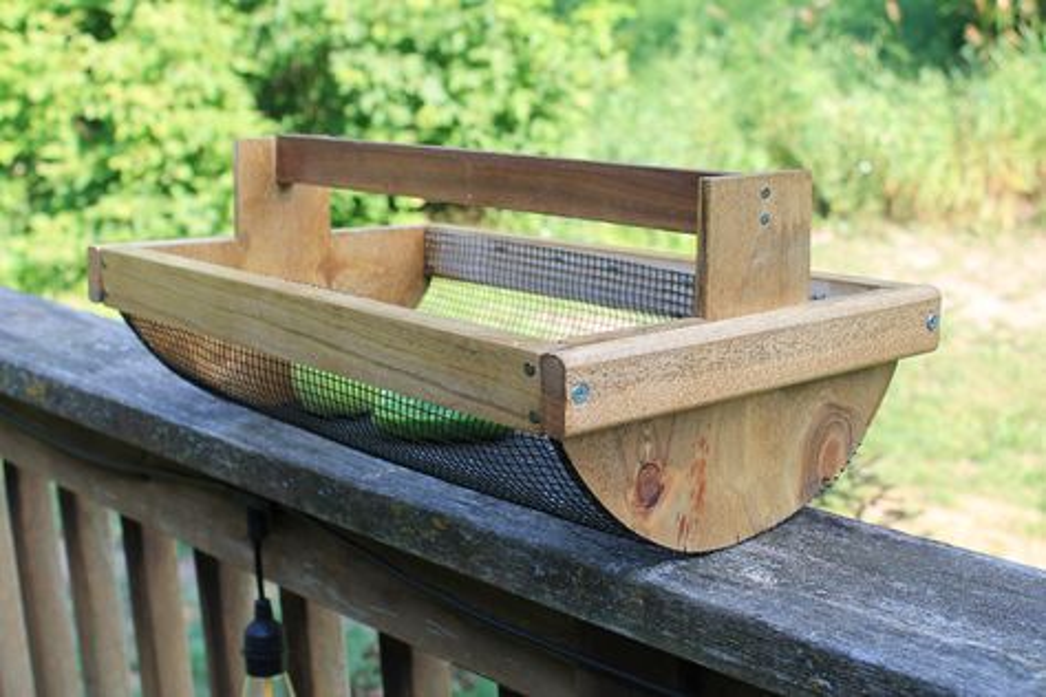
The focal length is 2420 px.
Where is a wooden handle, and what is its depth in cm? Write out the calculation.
Pixel: (497, 179)
Opposite edges: (276, 157), (696, 201)
Size in pixels = sqrt((696 - 276)^2 + (201 - 157)^2) = 422 px
Actual size: about 26.8 cm
Distance = focal length * actual size / size in pixels = 2420 * 26.8 / 422 = 153.7 cm
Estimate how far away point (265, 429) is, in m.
1.673
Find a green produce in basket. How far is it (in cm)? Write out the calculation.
Pixel: (431, 422)
Opposite edges: (374, 411), (506, 435)
Size in pixels = sqrt((506 - 374)^2 + (435 - 411)^2) = 134 px
Actual size: about 8.3 cm
Distance = focal length * actual size / size in pixels = 2420 * 8.3 / 134 = 149.9 cm
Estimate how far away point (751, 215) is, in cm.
136.1
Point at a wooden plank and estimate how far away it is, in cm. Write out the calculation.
Pixel: (336, 334)
Opposite edges: (107, 272), (539, 387)
Size in pixels = sqrt((539 - 107)^2 + (387 - 272)^2) = 447 px
Actual size: about 26.8 cm
Distance = focal length * actual size / size in pixels = 2420 * 26.8 / 447 = 145.1 cm
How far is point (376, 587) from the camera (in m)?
1.631
